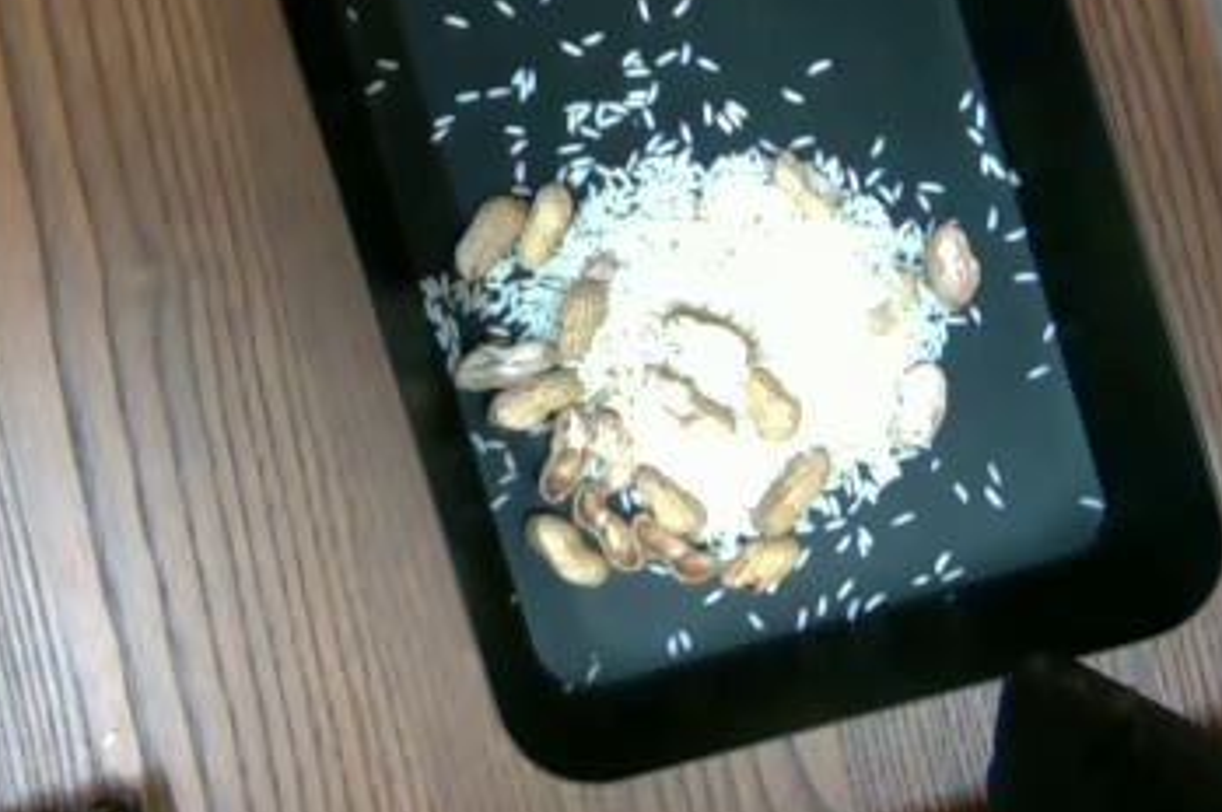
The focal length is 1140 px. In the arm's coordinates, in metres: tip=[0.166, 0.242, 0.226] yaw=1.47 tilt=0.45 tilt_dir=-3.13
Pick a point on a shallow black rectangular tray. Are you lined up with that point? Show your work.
Shallow black rectangular tray: at (1122, 575)
Going straight down, the gripper lands at: (495, 407)
Gap right in the picture ≈ 0.173 m
Gap up in the picture ≈ -0.044 m
Picture right, in the arm's axes = (cos(yaw), sin(yaw)) = (cos(1.47), sin(1.47)) = (0.101, 0.995)
Picture up, in the arm's axes = (-sin(yaw), cos(yaw)) = (-0.995, 0.101)
Move = gap right × picture right + gap up × picture up = 0.173 × (0.101, 0.995) + (-0.044) × (-0.995, 0.101) = (0.061, 0.168) m
Goal = tip + move = (0.166, 0.242) + (0.061, 0.168) = (0.227, 0.410) m
Distance to move = √(0.061² + 0.168²) = 0.179 m
Lined up (within 0.02 m)? 0.179 ≥ 0.02, so no
